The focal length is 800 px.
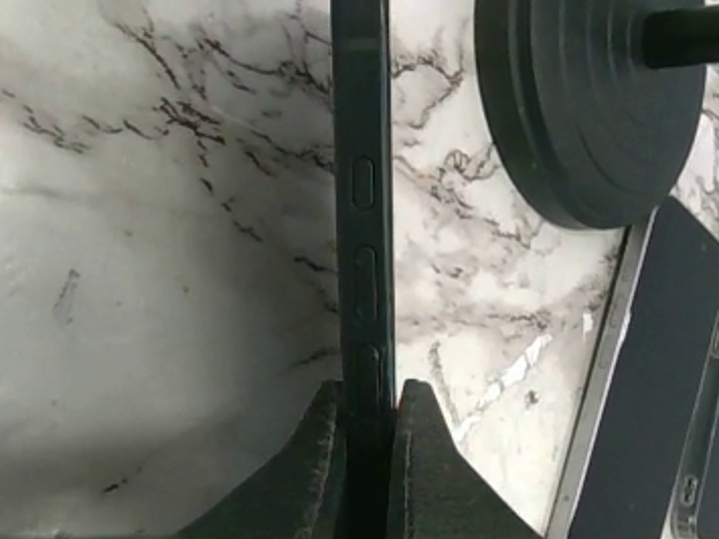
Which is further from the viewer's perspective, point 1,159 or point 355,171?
point 1,159

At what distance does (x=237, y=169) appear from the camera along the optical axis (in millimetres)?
163

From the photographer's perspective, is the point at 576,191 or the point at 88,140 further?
the point at 576,191

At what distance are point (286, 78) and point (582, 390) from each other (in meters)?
0.152

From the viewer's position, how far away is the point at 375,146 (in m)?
0.107

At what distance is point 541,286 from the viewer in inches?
9.47

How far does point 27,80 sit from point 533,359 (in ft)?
0.530

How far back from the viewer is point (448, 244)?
0.209m

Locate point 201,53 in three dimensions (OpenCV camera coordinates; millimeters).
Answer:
(-30, -41, 156)

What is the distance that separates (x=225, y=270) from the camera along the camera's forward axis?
16.2cm

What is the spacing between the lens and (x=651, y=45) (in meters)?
0.226

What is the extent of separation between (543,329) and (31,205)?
0.157m

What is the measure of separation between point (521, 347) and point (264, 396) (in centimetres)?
9.4

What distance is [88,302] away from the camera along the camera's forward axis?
144mm

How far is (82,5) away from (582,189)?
0.141 m

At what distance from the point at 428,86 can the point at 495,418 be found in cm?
9.6

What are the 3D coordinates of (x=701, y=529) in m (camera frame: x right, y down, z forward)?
(0.143, 0.109, 0.317)

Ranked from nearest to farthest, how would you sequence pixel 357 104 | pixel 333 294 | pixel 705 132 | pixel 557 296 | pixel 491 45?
pixel 357 104 < pixel 333 294 < pixel 491 45 < pixel 557 296 < pixel 705 132

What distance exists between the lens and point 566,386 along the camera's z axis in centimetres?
25.4

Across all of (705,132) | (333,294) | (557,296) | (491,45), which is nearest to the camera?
(333,294)

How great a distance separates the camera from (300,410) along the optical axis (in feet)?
0.585

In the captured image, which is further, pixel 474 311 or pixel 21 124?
pixel 474 311

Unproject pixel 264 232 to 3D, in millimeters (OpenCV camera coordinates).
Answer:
(-20, -8, 168)
